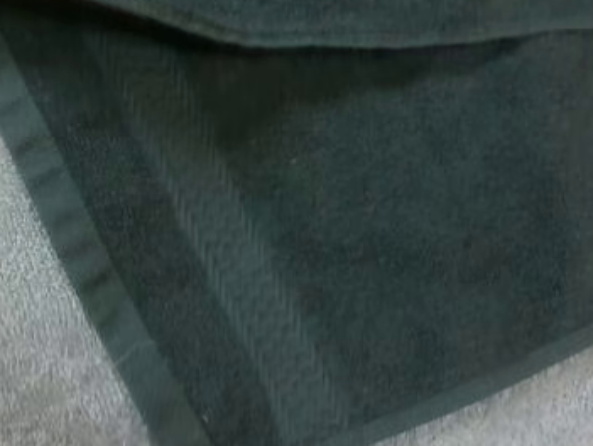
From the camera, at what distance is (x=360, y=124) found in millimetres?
409

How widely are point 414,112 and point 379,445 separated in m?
0.13

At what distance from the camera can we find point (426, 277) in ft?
1.31

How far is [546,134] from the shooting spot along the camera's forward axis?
41.5cm

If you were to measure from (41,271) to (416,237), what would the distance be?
14.4 centimetres

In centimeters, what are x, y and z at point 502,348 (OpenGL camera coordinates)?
(8.0, -4.9, -39.6)

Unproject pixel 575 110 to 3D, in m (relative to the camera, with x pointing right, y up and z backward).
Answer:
(0.111, 0.045, -0.418)

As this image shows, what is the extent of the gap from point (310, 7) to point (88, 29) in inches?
3.43

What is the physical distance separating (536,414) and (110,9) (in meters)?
0.23

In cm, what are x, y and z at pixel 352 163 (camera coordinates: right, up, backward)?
(2.2, 2.3, -40.5)

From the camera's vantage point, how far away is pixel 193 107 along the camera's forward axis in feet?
1.33

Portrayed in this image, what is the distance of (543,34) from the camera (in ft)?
1.39

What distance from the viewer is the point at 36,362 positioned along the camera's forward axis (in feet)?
1.25

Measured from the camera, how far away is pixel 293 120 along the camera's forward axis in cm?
40.7

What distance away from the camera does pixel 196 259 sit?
39.2 centimetres

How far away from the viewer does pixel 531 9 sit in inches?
16.75

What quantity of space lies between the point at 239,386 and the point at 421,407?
0.230 feet
